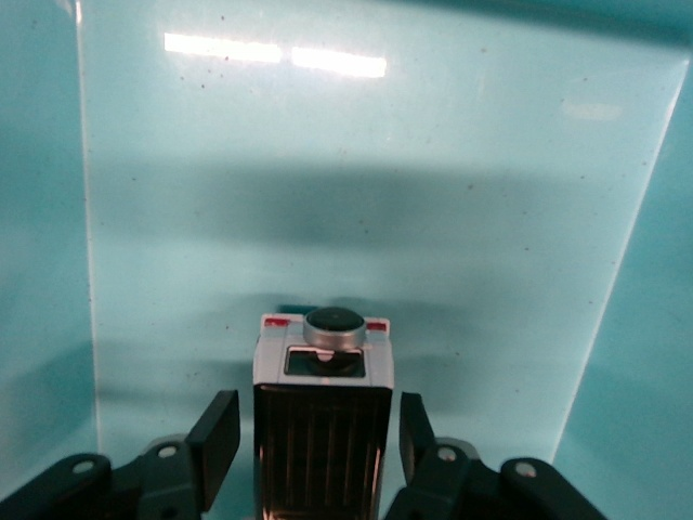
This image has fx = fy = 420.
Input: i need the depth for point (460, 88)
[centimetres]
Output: About 15.2 cm.
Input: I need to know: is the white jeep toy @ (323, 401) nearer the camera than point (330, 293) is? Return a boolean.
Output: True
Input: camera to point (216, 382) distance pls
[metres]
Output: About 0.182 m.
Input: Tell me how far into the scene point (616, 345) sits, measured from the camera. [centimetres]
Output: About 17.7 cm.
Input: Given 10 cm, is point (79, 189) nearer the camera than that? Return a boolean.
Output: False
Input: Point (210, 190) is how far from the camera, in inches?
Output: About 6.2 in.
